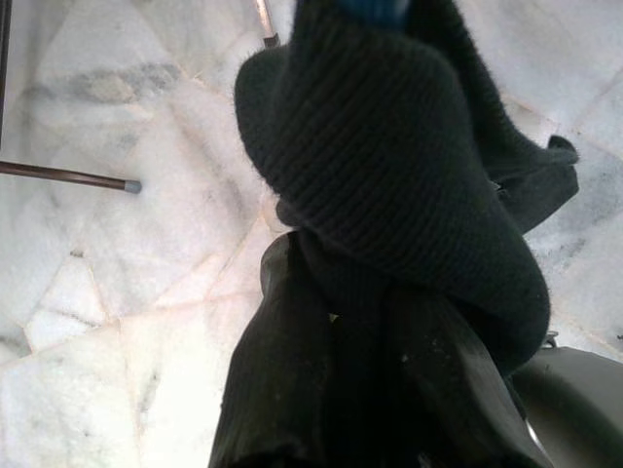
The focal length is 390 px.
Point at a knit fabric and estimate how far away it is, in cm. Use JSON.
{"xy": [360, 122], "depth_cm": 5.4}
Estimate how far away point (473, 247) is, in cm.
6.3
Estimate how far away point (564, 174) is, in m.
0.121
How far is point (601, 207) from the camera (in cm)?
58.1
